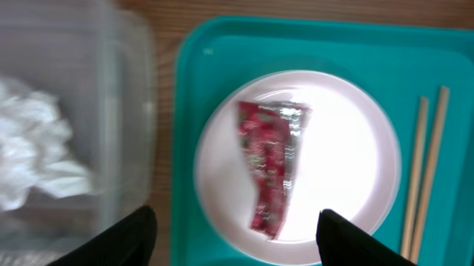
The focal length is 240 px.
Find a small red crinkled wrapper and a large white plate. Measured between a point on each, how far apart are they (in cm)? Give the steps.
Small red crinkled wrapper: at (270, 120), depth ≈ 21.5 cm
Large white plate: at (348, 163), depth ≈ 23.7 cm
Offset in the image plane ≈ 9.0 cm
Depth offset = 23.7 - 21.5 = 2.2 cm
Total distance = √(offset in the image plane² + depth offset²) = √(9.0² + 2.2²) = 9.3 cm
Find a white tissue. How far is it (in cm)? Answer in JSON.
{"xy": [38, 165], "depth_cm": 19.6}
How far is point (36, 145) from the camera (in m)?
0.196
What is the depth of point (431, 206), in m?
0.251
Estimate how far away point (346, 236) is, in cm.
7.1
